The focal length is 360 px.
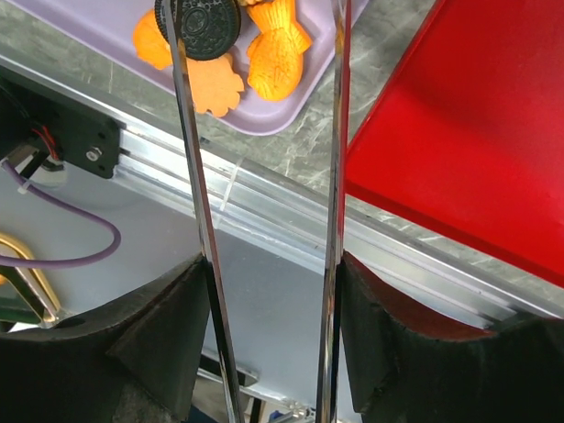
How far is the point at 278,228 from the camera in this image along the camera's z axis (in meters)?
0.345

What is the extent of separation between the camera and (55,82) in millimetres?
290

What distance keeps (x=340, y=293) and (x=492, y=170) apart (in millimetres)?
178

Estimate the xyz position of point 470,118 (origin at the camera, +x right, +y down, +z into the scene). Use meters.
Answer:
(0.119, -0.058, 0.224)

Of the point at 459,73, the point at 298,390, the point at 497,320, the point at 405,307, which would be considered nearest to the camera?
the point at 405,307

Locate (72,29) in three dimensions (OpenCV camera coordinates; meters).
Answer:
(-0.141, -0.122, 0.242)

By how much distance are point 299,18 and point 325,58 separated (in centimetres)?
2.6

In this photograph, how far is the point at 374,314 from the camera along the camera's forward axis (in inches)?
3.24

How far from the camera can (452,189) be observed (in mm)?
265

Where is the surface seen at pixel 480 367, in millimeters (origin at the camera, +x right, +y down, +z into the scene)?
(24, 19, 43)

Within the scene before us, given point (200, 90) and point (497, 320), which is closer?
point (200, 90)

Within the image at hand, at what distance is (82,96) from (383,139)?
241mm

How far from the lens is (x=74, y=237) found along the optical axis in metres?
0.447

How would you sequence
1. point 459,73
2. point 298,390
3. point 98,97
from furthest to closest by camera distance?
point 298,390 → point 98,97 → point 459,73

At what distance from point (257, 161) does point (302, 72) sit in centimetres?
9.4

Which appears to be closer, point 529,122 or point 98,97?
point 529,122

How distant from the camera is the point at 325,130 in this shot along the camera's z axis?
25.9cm

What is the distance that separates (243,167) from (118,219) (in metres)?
0.179

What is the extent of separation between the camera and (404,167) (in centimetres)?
26.2

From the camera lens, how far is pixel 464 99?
0.217 metres

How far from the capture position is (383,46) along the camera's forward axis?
0.209m

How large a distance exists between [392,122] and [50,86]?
27.0 centimetres

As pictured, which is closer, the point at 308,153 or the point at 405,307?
the point at 405,307
